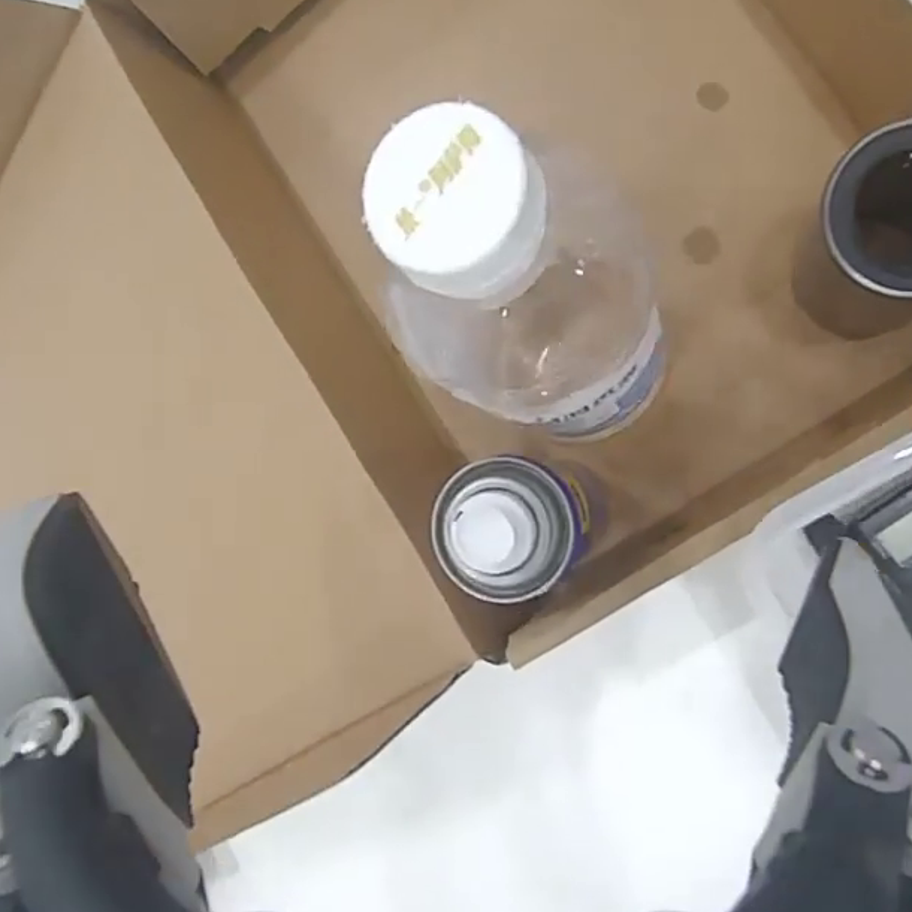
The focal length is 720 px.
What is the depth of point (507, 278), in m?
0.13
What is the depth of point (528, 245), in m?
0.13
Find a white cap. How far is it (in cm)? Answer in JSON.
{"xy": [452, 186], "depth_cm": 11.8}
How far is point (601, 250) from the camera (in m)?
0.15
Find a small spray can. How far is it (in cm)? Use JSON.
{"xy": [512, 525], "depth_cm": 19.8}
